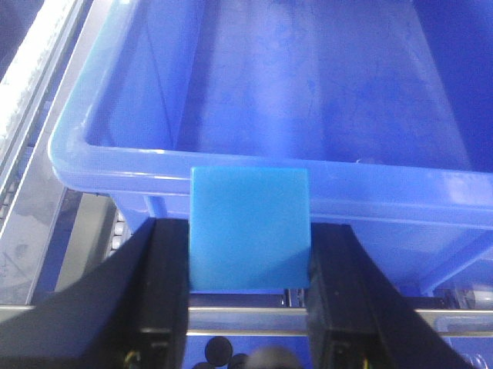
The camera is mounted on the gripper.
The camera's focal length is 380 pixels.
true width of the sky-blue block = 33 mm.
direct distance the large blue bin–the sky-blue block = 82 mm.
